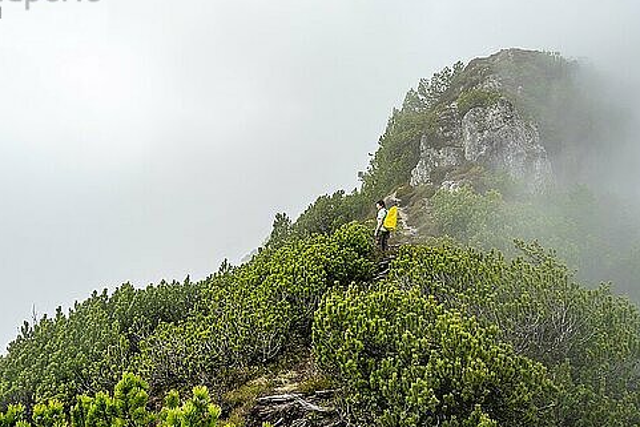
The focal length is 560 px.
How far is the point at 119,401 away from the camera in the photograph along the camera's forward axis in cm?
582

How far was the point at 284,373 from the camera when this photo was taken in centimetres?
1157

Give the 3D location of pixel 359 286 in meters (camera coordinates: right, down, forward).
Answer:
(0.95, 1.74, 13.33)

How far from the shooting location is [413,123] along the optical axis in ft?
145

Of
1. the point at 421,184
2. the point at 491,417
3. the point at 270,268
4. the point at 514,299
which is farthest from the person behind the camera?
the point at 421,184

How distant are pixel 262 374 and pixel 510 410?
507 centimetres

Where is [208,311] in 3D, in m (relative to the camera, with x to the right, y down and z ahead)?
(-2.79, 2.46, 13.91)

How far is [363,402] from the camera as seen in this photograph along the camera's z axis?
8.73m

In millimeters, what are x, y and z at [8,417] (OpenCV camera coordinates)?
(-3297, 2157, 5845)

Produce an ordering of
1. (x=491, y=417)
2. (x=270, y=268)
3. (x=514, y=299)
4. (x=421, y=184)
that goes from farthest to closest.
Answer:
(x=421, y=184)
(x=270, y=268)
(x=514, y=299)
(x=491, y=417)

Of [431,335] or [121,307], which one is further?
[121,307]

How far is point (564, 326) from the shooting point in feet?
34.5

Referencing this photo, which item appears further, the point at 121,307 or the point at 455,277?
the point at 121,307

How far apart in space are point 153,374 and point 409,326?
547cm

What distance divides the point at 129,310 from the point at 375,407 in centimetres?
838

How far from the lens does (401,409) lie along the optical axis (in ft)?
26.7

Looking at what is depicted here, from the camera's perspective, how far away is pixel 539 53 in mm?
57953

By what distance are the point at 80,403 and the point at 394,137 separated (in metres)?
39.2

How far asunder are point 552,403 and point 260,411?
4.94 meters

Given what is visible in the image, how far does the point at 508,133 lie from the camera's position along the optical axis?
1496 inches

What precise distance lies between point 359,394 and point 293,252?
20.4ft

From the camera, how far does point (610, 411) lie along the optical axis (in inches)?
348

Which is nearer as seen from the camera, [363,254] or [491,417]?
[491,417]
